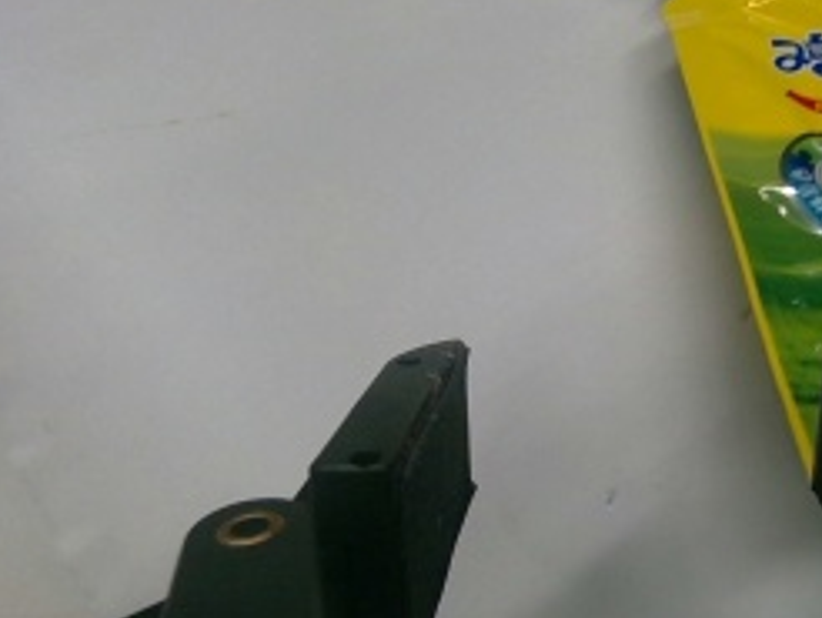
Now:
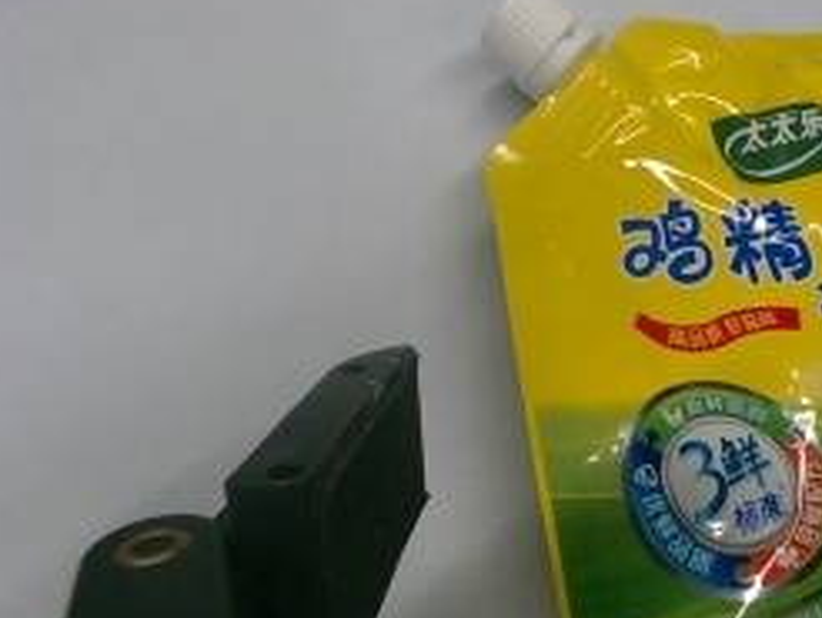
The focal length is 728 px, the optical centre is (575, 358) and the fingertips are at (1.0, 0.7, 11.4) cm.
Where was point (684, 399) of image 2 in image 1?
out of view
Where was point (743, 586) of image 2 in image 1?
out of view
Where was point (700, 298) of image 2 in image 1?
out of view
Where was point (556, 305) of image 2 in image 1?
[721, 80]
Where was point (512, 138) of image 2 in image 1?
out of view
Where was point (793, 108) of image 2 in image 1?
out of view
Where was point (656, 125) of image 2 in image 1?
out of view
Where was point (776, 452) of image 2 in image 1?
out of view
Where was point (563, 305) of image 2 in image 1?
[726, 81]
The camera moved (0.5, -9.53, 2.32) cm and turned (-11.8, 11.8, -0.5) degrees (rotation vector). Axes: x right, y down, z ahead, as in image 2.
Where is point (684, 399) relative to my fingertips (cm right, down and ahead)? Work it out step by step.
In image 1: out of view, so can't triangulate
Depth by eye ~ 14.4 cm
Right of the camera = (x - centre x) * depth / focal length = (684 - 575) * 14.4 / 728 = 2.2 cm
Down from the camera = (y - centre y) * depth / focal length = (399 - 358) * 14.4 / 728 = 0.8 cm
Offset = (right, down, depth) - fingertips = (2.2, 0.8, 14.4) - (1.0, 0.7, 11.4) = (1.2, 0.1, 3.0) cm
Between the fingers? no
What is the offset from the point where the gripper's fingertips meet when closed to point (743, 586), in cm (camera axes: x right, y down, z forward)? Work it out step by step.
In image 1: out of view, so can't triangulate
Depth by eye ~ 12.8 cm
Right of the camera = (x - centre x) * depth / focal length = (743 - 575) * 12.8 / 728 = 3.0 cm
Down from the camera = (y - centre y) * depth / focal length = (586 - 358) * 12.8 / 728 = 4.0 cm
Offset = (right, down, depth) - fingertips = (3.0, 4.0, 12.8) - (1.0, 0.7, 11.4) = (2.0, 3.3, 1.4) cm
Between the fingers? no
